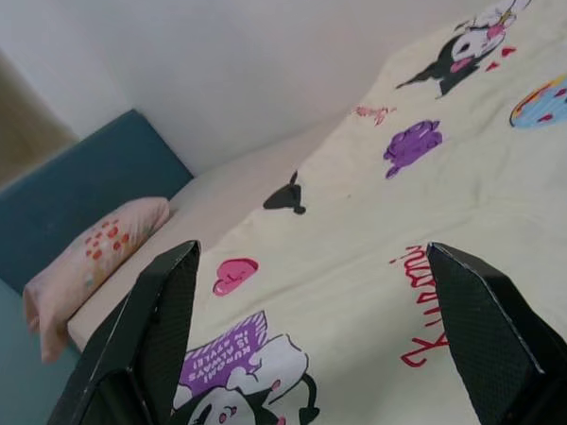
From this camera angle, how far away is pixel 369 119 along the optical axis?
2.624ft

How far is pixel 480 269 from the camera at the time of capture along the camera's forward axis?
0.090m

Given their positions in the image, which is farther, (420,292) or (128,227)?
(128,227)

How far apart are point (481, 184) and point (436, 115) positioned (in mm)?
274

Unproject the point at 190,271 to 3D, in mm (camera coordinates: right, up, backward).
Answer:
(-24, -15, -101)

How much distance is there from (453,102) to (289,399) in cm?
53.3

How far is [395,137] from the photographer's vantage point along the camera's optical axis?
2.128 ft

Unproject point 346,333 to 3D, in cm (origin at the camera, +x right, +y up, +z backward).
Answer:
(5.3, -10.2, -32.6)

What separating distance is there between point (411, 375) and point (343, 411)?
0.173 feet

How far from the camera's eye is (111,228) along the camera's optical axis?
1367 millimetres

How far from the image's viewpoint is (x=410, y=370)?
25.7cm

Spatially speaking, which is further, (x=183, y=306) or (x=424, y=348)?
(x=424, y=348)

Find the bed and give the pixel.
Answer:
[265, 195]

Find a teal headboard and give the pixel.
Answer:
(85, 190)

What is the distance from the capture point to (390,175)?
1.807ft

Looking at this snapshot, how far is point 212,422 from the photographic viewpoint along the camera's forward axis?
0.339 metres

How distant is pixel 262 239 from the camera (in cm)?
61.0

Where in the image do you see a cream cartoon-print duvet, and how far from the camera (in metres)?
(377,264), 0.382 metres

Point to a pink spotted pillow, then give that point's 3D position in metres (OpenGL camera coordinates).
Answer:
[85, 255], at (-0.681, -0.147, -1.324)

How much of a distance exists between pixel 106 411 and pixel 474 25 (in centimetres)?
91.5

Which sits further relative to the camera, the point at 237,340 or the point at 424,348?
the point at 237,340
